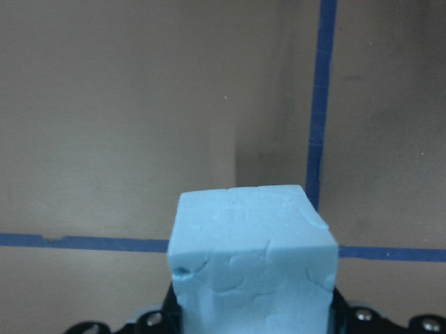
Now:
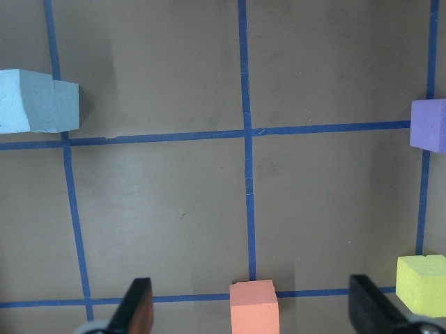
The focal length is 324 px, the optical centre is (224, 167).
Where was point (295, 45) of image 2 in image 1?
[422, 102]
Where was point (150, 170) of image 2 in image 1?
[121, 297]
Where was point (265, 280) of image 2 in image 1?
out of view
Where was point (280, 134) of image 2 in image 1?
[366, 259]
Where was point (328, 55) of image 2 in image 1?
out of view
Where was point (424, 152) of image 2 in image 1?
out of view
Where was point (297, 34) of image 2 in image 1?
[429, 81]
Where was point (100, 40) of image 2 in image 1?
[38, 53]
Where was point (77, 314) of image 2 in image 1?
out of view
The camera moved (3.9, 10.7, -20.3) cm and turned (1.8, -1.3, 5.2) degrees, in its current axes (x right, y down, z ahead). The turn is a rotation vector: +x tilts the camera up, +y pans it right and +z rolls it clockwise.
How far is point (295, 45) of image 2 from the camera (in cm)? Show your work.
Match in image 1: (422, 102)
Lens distortion: small
Without the rotation = (422, 102) rotated by (-1.8, 1.3, -5.2) degrees = (425, 94)
Disparity in x = 425 − 295 = 130 px
Pixels from centre = 425 − 224 = 201 px
Depth = (focal length × move right − pixels from centre × move ahead) ÷ disparity = (324 × 3.9 − 201 × (-20.3)) ÷ 130 = (1263.6 − (-4080.3)) ÷ 130 = 5343.9 ÷ 130 = 41.1 cm
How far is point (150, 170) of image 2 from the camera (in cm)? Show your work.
Match in image 1: (121, 297)
Lens distortion: small
Without the rotation = (121, 297) rotated by (-1.8, 1.3, -5.2) degrees = (140, 317)
Disparity in y = 317 − 170 = 147 px
Pixels from centre = 317 − 167 = 150 px
Depth = (focal length × move down − pixels from centre × move ahead) ÷ disparity = (324 × 10.7 − 150 × (-20.3)) ÷ 147 = (3466.8 − (-3045)) ÷ 147 = 6511.8 ÷ 147 = 44.3 cm
